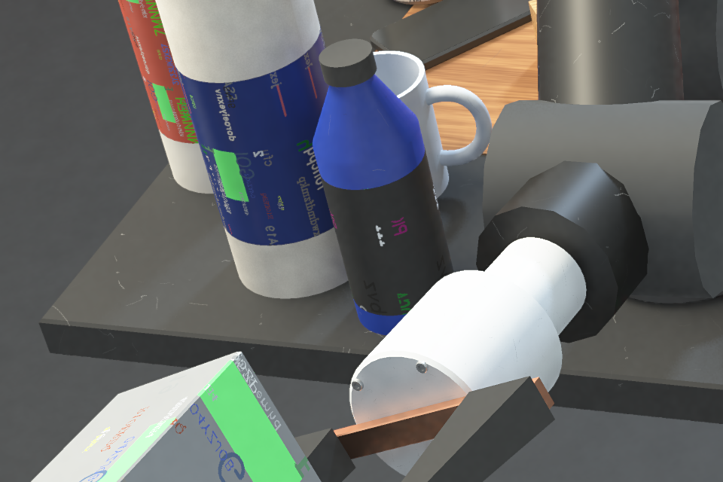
Q1. Where along the depth axis is point (383, 280), counting from the camera? In cm, please. A rough figure will do. Reply in plain English.
A1. Close to 123 cm.

Q2. What's the distance to the bottle at (377, 189) from the camera position? In cm, please. A rough figure will do. Reply in plain English.
A2. I'd estimate 119 cm.

Q3. How far does the camera sit from point (368, 207)? In cm, please. A rough figure will do. Reply in plain English.
A3. Maybe 120 cm.

Q4. camera to point (92, 458) longer than camera to point (630, 395)? Write 1 for yes and 0 for no.
A4. 0

Q5. Give the depth of point (327, 30) relative to the camera. In cm, please. A rough figure will do. Reply in plain English.
A5. I'd estimate 158 cm.

Q6. distance camera point (189, 373)
In cm, please. A rough figure will do. Reply in plain English.
A6. About 73 cm.

Q7. What's the range from the camera to point (480, 406)? In cm, please. A rough figure will do. Reply in plain English.
A7. 77 cm.

